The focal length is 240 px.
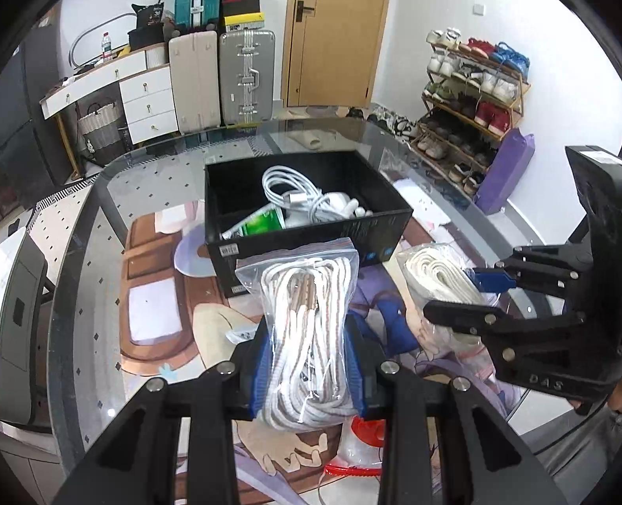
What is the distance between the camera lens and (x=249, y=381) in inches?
2.77

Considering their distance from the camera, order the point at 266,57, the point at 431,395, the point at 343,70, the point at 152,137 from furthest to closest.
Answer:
1. the point at 343,70
2. the point at 152,137
3. the point at 266,57
4. the point at 431,395

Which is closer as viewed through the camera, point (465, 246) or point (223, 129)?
point (465, 246)

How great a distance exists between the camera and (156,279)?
209mm

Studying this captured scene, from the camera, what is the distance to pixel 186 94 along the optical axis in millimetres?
1116

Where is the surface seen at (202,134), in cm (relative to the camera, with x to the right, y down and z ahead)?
(-24.5, -27.0, 46.2)

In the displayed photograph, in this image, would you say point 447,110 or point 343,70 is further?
point 343,70

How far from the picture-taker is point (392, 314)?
0.213 metres

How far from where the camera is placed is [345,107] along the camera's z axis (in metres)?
2.057

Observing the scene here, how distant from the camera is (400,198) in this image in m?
0.211

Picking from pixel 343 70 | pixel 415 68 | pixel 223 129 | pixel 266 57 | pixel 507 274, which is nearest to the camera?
pixel 507 274

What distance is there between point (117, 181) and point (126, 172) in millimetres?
29

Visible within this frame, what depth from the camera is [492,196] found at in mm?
1048

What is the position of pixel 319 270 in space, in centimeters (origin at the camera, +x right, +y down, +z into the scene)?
(0.5, 1.0, 12.9)

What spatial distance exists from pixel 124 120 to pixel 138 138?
0.184 metres

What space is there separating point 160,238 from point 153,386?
23.2cm

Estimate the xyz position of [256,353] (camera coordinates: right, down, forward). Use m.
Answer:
(-0.020, 0.038, 0.084)

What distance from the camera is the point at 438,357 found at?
7.32 inches

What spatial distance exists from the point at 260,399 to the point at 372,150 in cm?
56.5

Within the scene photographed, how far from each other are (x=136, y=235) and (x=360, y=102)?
8.214 feet

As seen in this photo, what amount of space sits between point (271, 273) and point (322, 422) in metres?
0.079

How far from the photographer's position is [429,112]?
1401 millimetres

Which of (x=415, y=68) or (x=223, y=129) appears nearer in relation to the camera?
(x=223, y=129)
